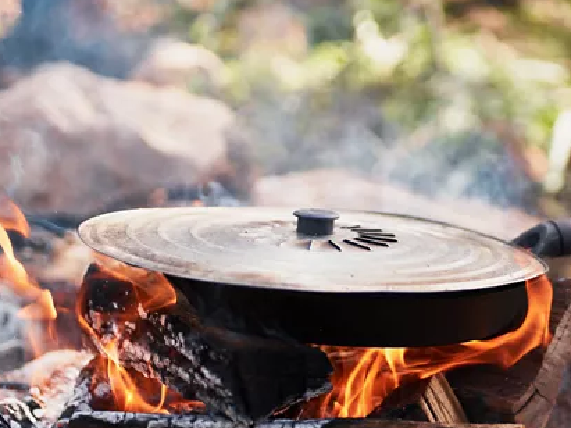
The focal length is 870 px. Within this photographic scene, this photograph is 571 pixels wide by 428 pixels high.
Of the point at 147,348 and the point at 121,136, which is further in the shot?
the point at 121,136

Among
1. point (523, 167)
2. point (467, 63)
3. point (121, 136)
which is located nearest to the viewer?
point (121, 136)

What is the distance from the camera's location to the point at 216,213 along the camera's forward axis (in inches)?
104

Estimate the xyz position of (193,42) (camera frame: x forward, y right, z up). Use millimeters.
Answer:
(8306, -862, 1621)

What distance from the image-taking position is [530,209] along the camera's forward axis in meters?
5.90

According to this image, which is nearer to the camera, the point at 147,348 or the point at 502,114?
the point at 147,348

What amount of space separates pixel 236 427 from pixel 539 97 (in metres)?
5.92

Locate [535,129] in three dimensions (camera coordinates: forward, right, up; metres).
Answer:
(6.79, 1.98, 0.67)

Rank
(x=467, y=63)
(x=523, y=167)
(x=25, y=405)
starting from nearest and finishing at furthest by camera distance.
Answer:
(x=25, y=405) < (x=523, y=167) < (x=467, y=63)

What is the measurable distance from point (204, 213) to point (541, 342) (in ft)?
3.45

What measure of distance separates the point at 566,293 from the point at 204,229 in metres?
1.10

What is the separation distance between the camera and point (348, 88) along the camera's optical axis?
742 centimetres

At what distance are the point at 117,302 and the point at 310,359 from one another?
66 centimetres

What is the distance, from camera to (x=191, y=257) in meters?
2.02

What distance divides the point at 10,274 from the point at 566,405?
6.52 feet

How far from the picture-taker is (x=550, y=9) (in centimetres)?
909

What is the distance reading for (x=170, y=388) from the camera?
7.18 feet

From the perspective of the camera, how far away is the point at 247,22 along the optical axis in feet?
28.2

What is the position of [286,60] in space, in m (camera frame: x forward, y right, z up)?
(8.02, 0.02, 1.41)

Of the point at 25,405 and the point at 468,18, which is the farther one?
the point at 468,18

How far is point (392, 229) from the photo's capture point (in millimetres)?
2511

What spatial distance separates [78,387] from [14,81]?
14.7 feet

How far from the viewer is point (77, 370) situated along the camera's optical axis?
2.84m
